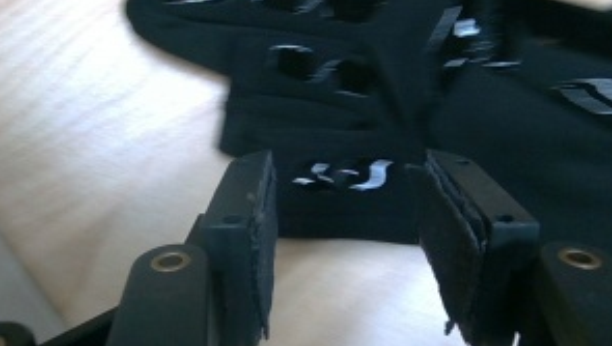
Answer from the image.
Prompt: Depth estimate for the point at column 467, row 152, please. [cm]
Response: 14.5 centimetres

Prompt: For this image, determine the depth of the point at column 133, row 25. [cm]
Response: 15.1 centimetres

Prompt: What's the camera depth reading for the point at column 144, row 224, in cm?
Response: 13.9 centimetres

Prompt: Depth reading at the point at column 67, row 9, in cm?
Response: 14.9 centimetres

Prompt: How far does the point at column 536, row 266 lie from the point of view of this shot, in cm?
Response: 7.3 centimetres

Prompt: Looking at this photo, what's the depth of the point at column 467, row 210, in cm?
Response: 8.3 centimetres

Prompt: What's the distance to the point at column 540, row 48 from the camera position, in cm?
Response: 14.9 centimetres

